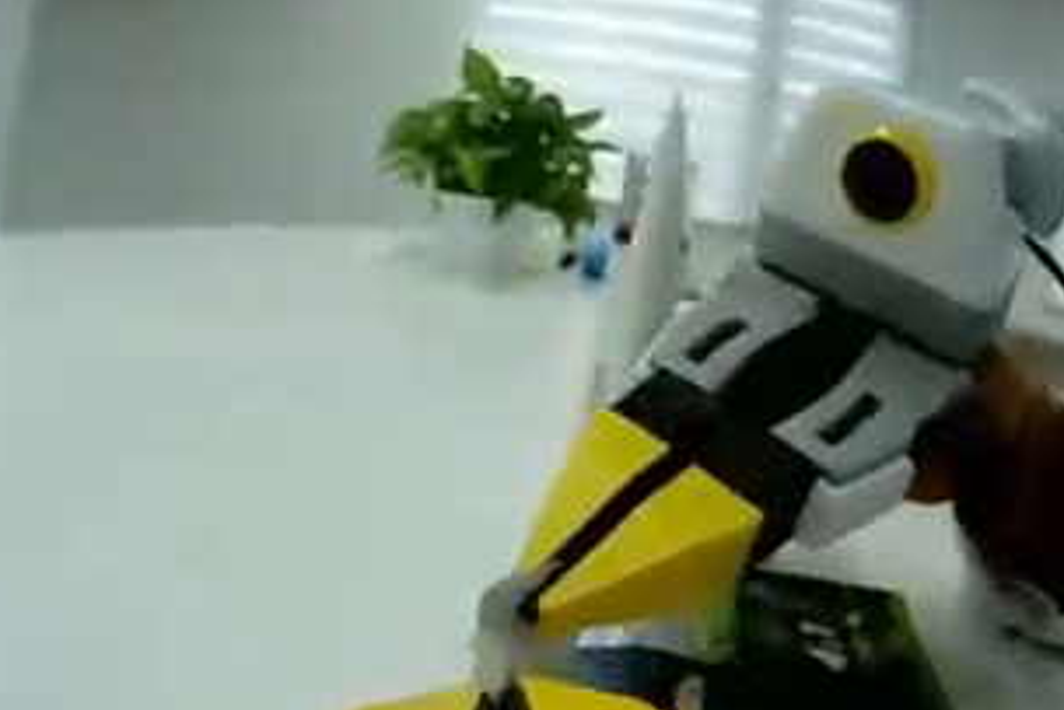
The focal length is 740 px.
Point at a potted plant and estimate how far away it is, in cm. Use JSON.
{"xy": [498, 152], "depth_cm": 106.9}
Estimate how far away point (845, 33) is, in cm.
219.2
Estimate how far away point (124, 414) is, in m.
0.339
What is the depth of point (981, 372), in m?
0.181
